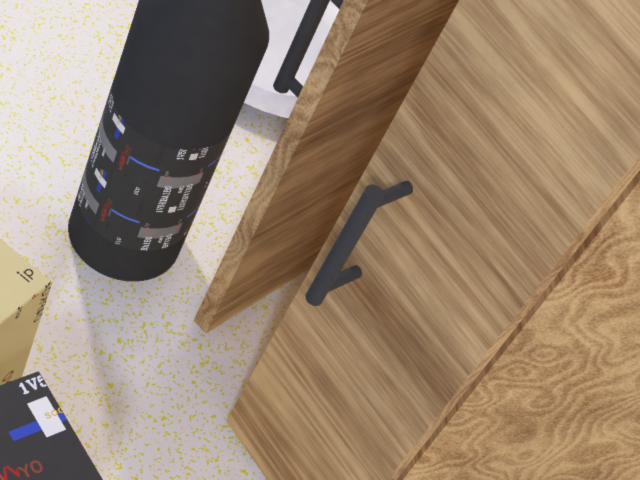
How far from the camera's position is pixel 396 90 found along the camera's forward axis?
36.88 inches

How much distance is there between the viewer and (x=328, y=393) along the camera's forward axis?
889mm

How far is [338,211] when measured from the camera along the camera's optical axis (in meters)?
1.050

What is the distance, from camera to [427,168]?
74.8 cm

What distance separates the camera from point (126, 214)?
0.990 m

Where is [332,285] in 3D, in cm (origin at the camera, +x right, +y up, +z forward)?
(0.7, -2.6, 80.8)

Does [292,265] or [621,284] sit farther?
[292,265]

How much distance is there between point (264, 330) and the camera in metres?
1.064

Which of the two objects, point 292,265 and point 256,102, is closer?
point 292,265

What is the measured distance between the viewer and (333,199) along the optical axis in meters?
1.018

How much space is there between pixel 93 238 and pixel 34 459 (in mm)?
331

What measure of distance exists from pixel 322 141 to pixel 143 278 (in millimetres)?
218

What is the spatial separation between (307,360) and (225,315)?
0.160 metres

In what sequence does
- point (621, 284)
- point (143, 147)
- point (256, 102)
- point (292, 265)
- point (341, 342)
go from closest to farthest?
1. point (621, 284)
2. point (341, 342)
3. point (143, 147)
4. point (292, 265)
5. point (256, 102)

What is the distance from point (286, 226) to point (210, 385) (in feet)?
0.433

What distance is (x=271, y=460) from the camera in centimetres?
97.0

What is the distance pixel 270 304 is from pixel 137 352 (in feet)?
0.392

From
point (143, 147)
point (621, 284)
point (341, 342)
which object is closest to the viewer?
point (621, 284)

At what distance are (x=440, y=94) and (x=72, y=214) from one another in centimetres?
41.2

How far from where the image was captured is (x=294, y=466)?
949 mm

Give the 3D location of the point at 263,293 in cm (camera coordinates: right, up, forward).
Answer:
(-4.3, -4.1, 107.0)

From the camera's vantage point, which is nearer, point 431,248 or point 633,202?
point 633,202

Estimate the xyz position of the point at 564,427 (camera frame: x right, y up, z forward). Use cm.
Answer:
(14.7, -11.3, 84.1)
